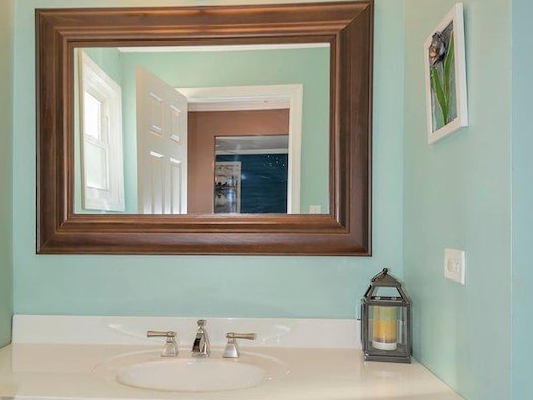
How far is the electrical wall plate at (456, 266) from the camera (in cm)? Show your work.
Edges: (454, 248), (453, 282)
Actual size ≈ 8.9 cm
Apparent size = sqrt((454 - 453)^2 + (282 - 248)^2) = 34 px
Focal length ≈ 610 px
Depth = focal length * actual size / apparent size = 610 * 8.9 / 34 = 159.7 cm
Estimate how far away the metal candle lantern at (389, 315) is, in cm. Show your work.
Edges: (385, 268), (386, 360)
Actual size ≈ 29.7 cm
Apparent size = sqrt((386 - 385)^2 + (360 - 268)^2) = 92 px
Depth = focal length * actual size / apparent size = 610 * 29.7 / 92 = 196.9 cm
